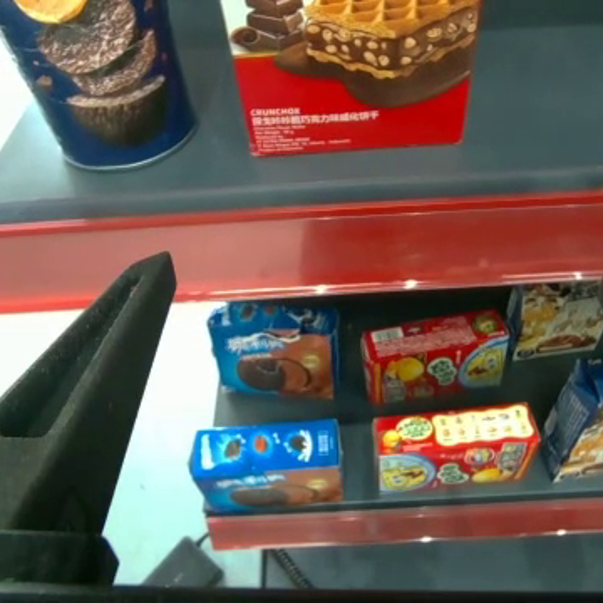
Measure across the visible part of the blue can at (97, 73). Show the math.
Real size: about 6.1 cm
Edge pixels: (30, 90), (173, 54)
Apparent size = sqrt((173 - 30)^2 + (90 - 54)^2) = 147 px
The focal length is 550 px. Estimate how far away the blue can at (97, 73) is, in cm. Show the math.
Depth = focal length * real size / apparent size = 550 * 6.1 / 147 = 22.8 cm
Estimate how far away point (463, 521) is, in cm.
56.2
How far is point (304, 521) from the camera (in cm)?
55.7
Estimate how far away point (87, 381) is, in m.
0.090
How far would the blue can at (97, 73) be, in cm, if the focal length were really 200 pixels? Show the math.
Depth = focal length * real size / apparent size = 200 * 6.1 / 147 = 8.3 cm
